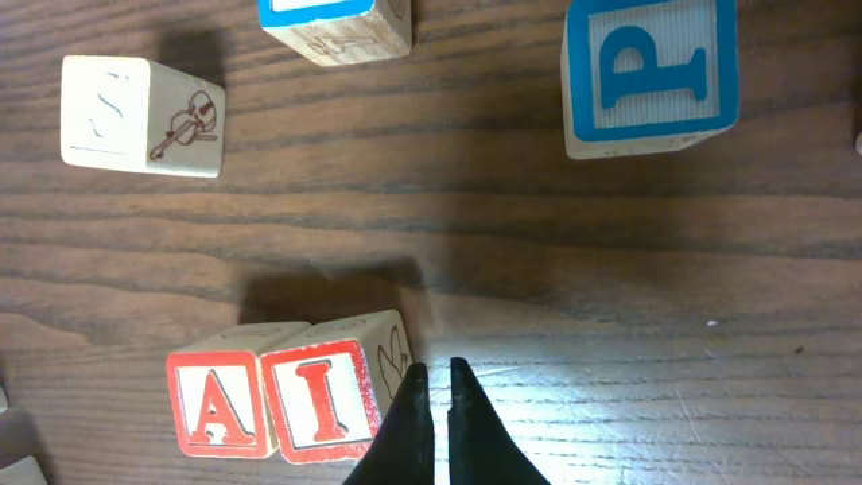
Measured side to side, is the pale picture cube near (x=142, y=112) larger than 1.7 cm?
yes
